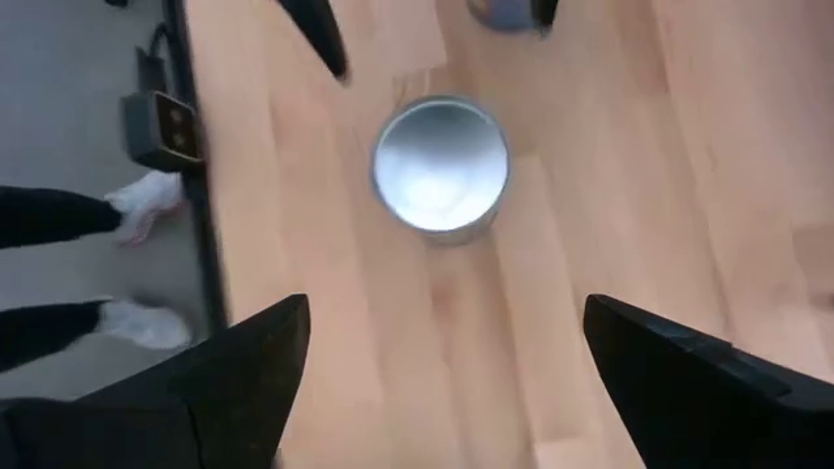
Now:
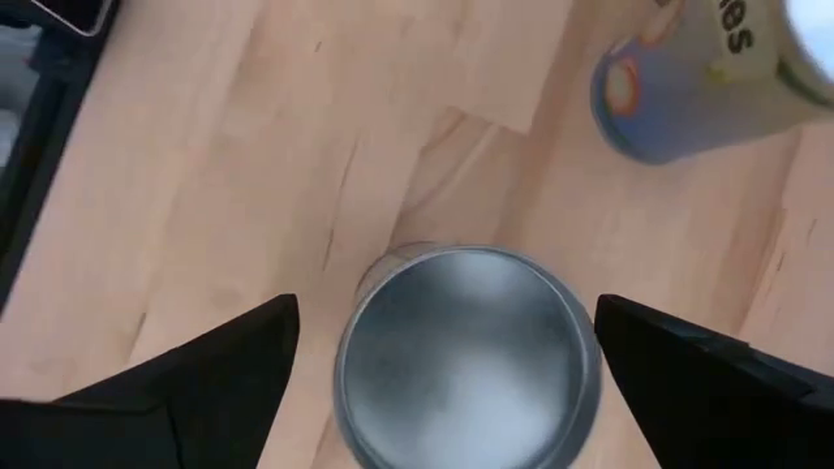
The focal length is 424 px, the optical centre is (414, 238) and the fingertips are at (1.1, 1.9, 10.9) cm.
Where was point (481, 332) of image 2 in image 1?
[445, 138]
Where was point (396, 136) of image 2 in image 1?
[375, 110]
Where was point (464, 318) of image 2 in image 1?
[434, 137]
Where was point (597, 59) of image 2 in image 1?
out of view
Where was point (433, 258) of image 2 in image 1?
[407, 116]
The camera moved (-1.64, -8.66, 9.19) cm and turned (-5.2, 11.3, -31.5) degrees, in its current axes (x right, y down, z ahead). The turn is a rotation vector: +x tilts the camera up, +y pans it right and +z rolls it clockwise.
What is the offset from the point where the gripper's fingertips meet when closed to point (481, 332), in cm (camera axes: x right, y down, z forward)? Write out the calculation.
Same point in image 1: (445, 138)
Lens distortion: small
Corrected for the turn = (445, 138) rotated by (5.2, -11.3, 31.5) degrees = (424, 108)
Disparity in y = 108 − 332 = -224 px
Pixels from centre = 108 − 238 = -130 px
Depth = (focal length × move down − pixels from centre × move ahead) / disparity = (424 × (-8.66) − (-130) × 9.19) / (-224) = (-3671.84 − (-1194.7)) / (-224) = -2477.14 / (-224) = 11.1 cm
Right of the camera = (x − centre x) × depth / focal length = (481 − 414) × 11.1 / 424 = 1.8 cm
Down from the camera = (y − centre y) × depth / focal length = (332 − 238) × 11.1 / 424 = 2.5 cm
Offset = (right, down, depth) − fingertips = (1.8, 2.5, 11.1) − (1.1, 1.9, 10.9) = (0.7, 0.6, 0.2) cm
Would closing now pinch that exact spot? yes
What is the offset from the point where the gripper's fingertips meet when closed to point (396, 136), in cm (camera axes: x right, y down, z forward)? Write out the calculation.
Same point in image 1: (375, 110)
Lens distortion: small
Corrected for the turn = (375, 110) rotated by (5.2, -11.3, 31.5) degrees = (379, 41)
Disparity in y = 41 − 136 = -95 px
Pixels from centre = 41 − 238 = -197 px
Depth = (focal length × move down − pixels from centre × move ahead) / disparity = (424 × (-8.66) − (-197) × 9.19) / (-95) = (-3671.84 − (-1810.43)) / (-95) = -1861.41 / (-95) = 19.6 cm
Right of the camera = (x − centre x) × depth / focal length = (396 − 414) × 19.6 / 424 = -0.8 cm
Down from the camera = (y − centre y) × depth / focal length = (136 − 238) × 19.6 / 424 = -4.7 cm
Offset = (right, down, depth) − fingertips = (-0.8, -4.7, 19.6) − (1.1, 1.9, 10.9) = (-1.9, -6.6, 8.7) cm
Would closing now pinch that exact spot? no
